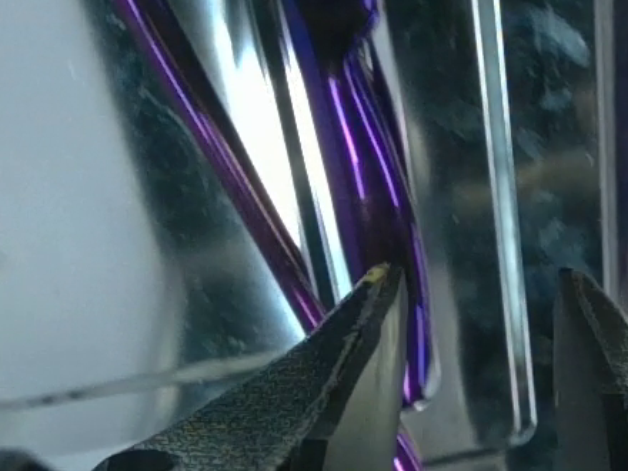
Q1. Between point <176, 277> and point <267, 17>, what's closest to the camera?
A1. point <267, 17>

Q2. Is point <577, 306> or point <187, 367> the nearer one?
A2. point <577, 306>

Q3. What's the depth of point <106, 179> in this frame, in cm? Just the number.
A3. 20.6

